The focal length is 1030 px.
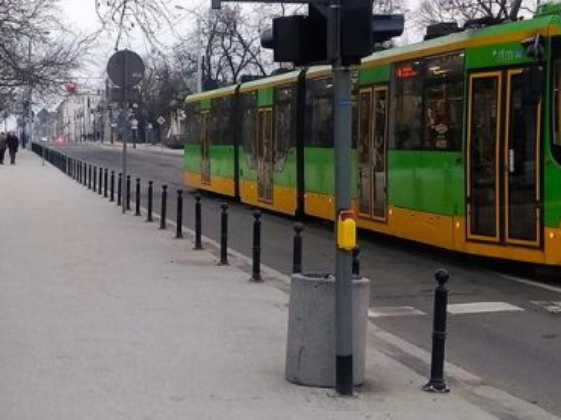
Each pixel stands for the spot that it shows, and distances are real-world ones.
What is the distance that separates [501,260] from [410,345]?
575 centimetres

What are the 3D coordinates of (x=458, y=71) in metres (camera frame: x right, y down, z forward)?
(2.42, -1.88, 14.11)

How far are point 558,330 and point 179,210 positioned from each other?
346 inches

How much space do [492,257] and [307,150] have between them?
23.4 ft

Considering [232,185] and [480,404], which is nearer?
[480,404]

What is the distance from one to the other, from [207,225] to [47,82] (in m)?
7.77

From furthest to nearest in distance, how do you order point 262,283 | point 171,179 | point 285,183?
point 171,179
point 285,183
point 262,283

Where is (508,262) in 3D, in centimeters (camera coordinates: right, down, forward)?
(322, 74, 1466)

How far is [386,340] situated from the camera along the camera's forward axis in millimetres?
9549

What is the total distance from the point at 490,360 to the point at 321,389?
7.10ft

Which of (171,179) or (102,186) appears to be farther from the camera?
(171,179)

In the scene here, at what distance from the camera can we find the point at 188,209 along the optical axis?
86.4 ft

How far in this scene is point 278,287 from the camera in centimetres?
1262

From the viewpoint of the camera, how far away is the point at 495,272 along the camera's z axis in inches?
558

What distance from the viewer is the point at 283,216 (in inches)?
952

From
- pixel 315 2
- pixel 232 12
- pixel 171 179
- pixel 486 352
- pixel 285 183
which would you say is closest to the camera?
pixel 315 2

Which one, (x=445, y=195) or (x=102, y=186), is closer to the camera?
(x=445, y=195)

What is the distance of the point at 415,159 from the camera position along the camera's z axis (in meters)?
15.4

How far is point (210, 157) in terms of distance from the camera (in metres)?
30.2

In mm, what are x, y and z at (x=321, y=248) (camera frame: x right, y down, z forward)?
(679, 646, 17244)

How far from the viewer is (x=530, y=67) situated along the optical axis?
41.6 feet

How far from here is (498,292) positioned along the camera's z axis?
41.0 feet

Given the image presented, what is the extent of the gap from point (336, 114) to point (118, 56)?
14587 mm
